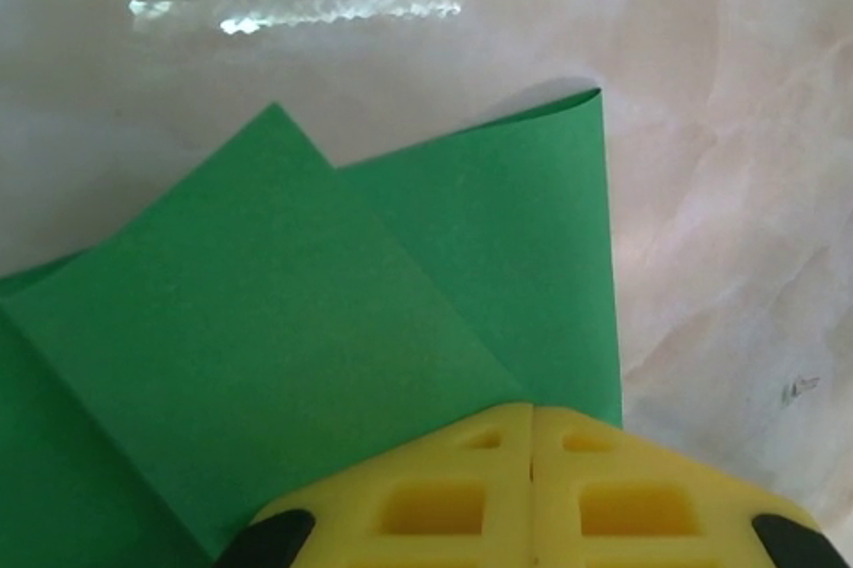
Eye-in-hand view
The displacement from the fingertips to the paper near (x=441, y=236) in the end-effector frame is 10mm to the left, 33mm up and 2mm back.
